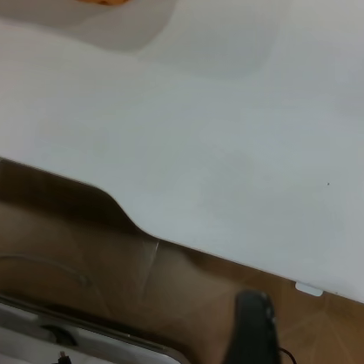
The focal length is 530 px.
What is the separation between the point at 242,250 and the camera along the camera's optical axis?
46.7 centimetres

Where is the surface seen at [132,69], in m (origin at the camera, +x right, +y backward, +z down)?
(-0.045, -0.491, -0.104)

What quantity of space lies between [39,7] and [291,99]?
25.0cm

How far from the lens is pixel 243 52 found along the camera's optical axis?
1.597 ft

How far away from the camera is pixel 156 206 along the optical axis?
0.475 m

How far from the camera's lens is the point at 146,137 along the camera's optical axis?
48.3 cm

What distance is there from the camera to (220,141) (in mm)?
479

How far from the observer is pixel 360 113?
475 mm

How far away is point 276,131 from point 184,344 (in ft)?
2.469

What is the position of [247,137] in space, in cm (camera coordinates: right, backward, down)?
(5.9, -47.8, -4.1)

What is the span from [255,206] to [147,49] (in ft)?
0.578

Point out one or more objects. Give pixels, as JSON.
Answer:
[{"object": "brown wooden floor", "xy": [347, 334]}]

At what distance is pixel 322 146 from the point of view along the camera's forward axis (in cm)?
47.3

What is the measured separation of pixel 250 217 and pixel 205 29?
0.178 m

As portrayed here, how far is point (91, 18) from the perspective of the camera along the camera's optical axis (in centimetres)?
49.8
